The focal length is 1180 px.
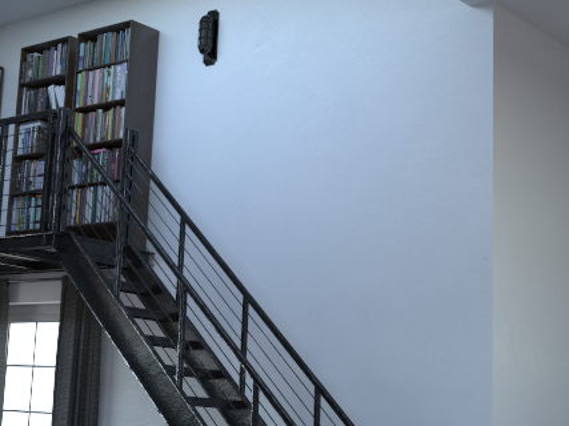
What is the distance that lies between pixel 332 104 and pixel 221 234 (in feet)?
3.75

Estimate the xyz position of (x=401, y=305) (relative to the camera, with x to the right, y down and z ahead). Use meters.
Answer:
(0.66, 0.53, 6.88)

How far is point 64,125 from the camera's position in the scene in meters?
7.56

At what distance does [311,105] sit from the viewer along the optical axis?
24.6 ft

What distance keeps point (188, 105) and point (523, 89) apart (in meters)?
2.32

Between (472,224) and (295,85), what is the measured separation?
5.24 feet

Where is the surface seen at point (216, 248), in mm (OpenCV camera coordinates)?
(-449, 232, 7789)

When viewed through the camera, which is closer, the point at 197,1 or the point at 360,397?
the point at 360,397

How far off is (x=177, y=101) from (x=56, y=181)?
1193 millimetres

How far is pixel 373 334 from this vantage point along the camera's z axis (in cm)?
696

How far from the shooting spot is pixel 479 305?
6.59 meters

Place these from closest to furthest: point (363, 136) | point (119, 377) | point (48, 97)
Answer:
point (363, 136), point (119, 377), point (48, 97)

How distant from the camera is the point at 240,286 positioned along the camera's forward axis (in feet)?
23.7

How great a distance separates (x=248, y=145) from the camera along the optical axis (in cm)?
777

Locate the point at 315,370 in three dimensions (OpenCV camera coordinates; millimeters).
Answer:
(177, 943, 7163)

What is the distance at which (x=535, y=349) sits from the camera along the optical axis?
690cm

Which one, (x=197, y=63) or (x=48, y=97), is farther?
(x=48, y=97)

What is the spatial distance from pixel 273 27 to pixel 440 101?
142 cm

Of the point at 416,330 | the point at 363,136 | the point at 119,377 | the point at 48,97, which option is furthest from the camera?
the point at 48,97

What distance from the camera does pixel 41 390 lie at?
28.8 feet

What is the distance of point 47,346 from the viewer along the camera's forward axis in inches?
348

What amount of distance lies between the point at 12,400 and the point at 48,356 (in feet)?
1.66

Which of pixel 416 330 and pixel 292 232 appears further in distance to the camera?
pixel 292 232
